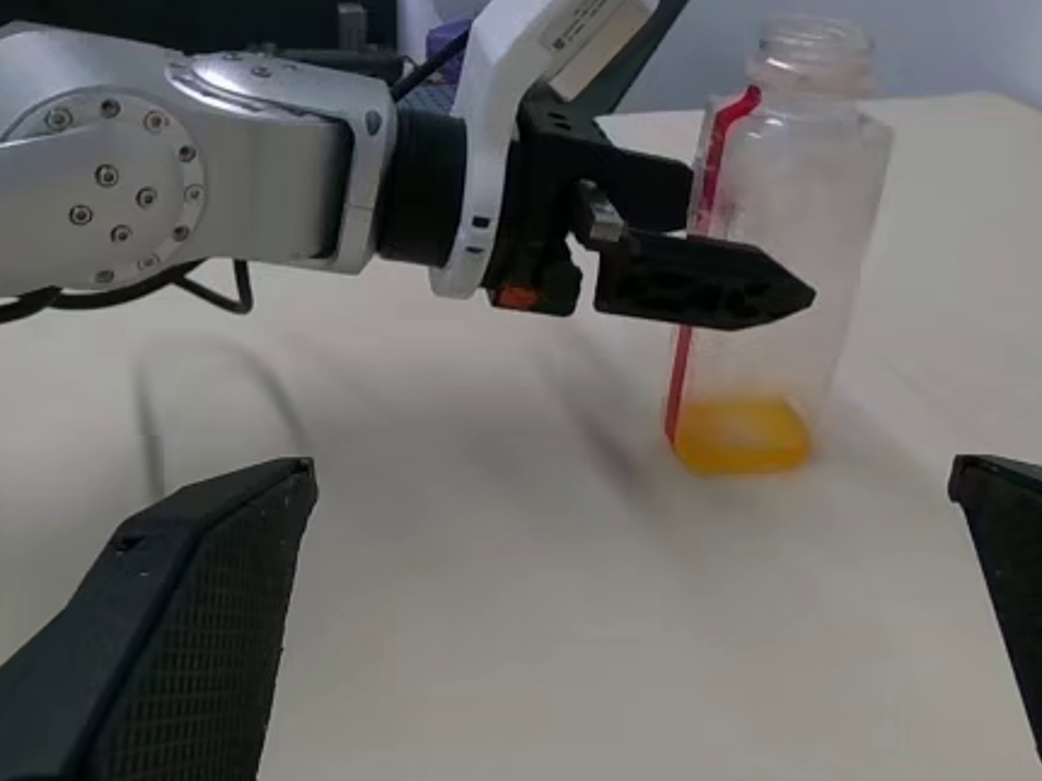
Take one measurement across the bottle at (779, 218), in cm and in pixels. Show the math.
Actual size ≈ 16.4 cm
Opposite edges: (725, 473), (822, 19)
Apparent size = √((822 − 725)² + (473 − 19)²) = 464 px
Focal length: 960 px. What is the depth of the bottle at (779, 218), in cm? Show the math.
Distance = focal length × actual size / apparent size = 960 × 16.4 / 464 = 33.9 cm
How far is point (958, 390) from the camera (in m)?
0.420
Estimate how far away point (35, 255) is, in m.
0.260
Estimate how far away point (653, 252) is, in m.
0.298
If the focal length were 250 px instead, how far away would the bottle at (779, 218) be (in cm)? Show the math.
Distance = focal length × actual size / apparent size = 250 × 16.4 / 464 = 8.8 cm
